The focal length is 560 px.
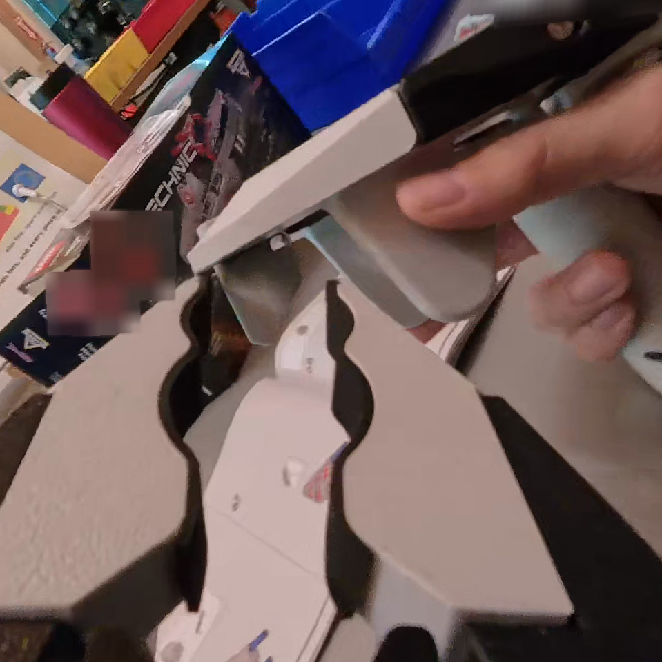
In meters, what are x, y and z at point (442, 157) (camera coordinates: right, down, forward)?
(0.027, -0.044, 0.146)

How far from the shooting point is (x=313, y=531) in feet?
0.857

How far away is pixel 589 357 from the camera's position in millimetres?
177

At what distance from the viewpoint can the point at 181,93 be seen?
0.424 m

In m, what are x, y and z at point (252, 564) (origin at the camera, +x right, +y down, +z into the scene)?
(-0.041, 0.117, 0.274)

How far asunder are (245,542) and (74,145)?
14.76 inches

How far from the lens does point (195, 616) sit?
0.276 metres

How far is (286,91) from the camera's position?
56.9cm

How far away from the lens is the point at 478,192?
5.37 inches

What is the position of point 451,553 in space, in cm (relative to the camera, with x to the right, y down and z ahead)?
(1.4, 2.8, 7.1)

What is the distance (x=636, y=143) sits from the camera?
0.132m

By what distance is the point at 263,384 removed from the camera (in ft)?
1.130

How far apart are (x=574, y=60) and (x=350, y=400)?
96mm

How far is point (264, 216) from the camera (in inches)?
5.49
